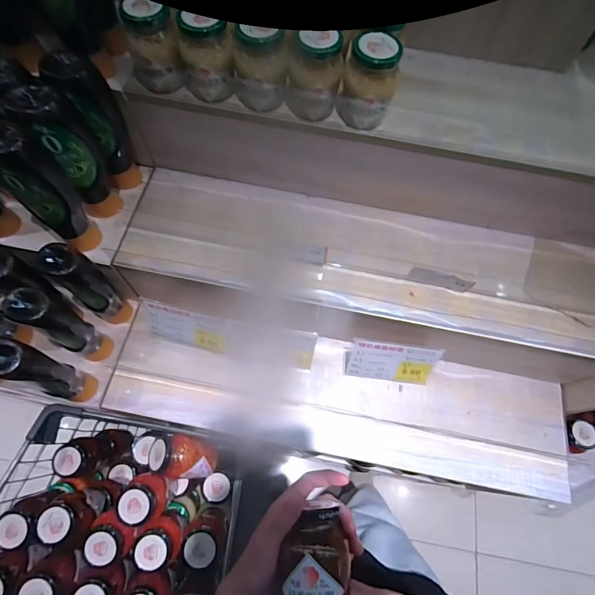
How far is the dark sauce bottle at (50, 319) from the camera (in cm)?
58.5
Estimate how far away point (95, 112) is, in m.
0.519
